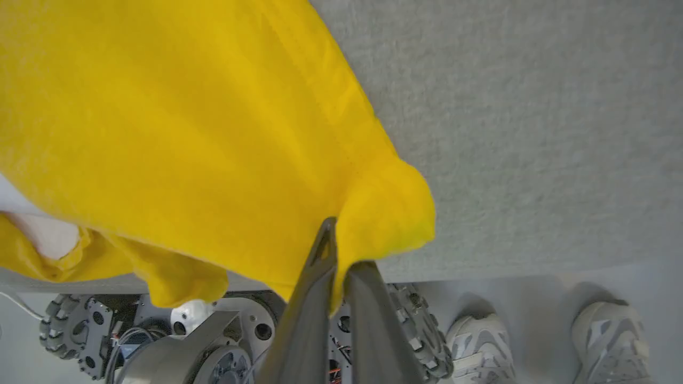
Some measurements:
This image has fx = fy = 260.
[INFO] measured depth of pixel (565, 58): 92 millimetres
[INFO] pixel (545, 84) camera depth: 94 millimetres
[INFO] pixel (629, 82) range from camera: 91 millimetres
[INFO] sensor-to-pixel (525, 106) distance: 98 millimetres
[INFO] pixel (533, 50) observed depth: 91 millimetres
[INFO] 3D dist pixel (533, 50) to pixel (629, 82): 39 millimetres
